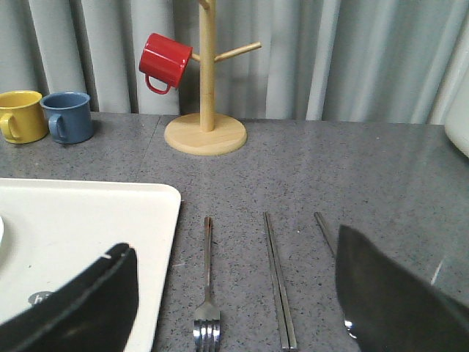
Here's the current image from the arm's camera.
The gap from the gripper tips to the tray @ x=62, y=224 is around 38.9 cm.
The separation between the fingertips and the fork measures 23.9 cm.
